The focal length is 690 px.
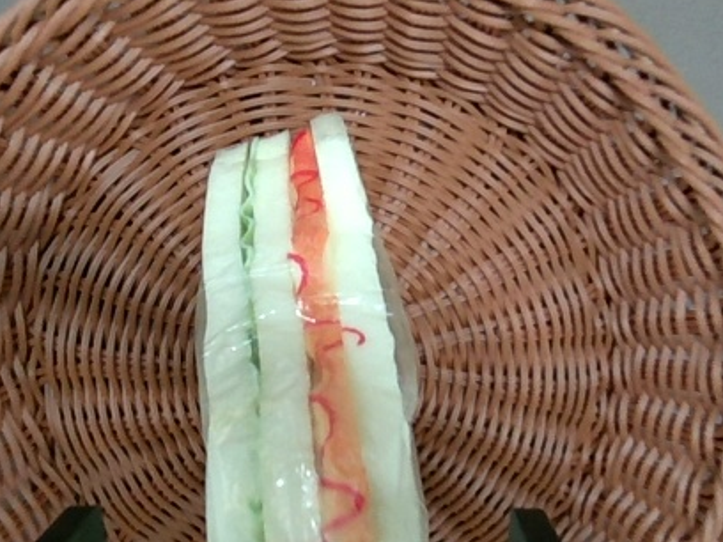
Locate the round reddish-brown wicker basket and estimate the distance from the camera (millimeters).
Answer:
[589, 220], 251 millimeters

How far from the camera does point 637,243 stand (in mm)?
237

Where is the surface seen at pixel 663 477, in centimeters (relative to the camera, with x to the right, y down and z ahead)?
(10.5, 7.2, 23.4)

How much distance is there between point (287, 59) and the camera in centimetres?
24.3

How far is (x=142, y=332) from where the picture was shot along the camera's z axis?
0.256m

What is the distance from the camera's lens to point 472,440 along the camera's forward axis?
0.259 m

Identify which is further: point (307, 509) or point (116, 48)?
point (116, 48)

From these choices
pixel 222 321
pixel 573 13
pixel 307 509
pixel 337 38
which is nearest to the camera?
pixel 307 509

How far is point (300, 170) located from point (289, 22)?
69mm

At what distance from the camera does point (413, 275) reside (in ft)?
0.826

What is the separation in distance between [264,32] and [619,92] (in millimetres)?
115

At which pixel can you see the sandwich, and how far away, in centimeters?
(309, 417), 15.6 centimeters

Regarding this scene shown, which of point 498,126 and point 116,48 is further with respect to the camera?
point 498,126

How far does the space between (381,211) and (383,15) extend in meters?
0.066

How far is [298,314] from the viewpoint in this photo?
0.543 ft

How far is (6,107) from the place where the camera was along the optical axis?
0.212m

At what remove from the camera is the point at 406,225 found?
250 millimetres

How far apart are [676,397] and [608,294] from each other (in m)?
0.043

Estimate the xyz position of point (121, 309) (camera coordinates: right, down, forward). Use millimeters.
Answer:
(-89, 14, 254)
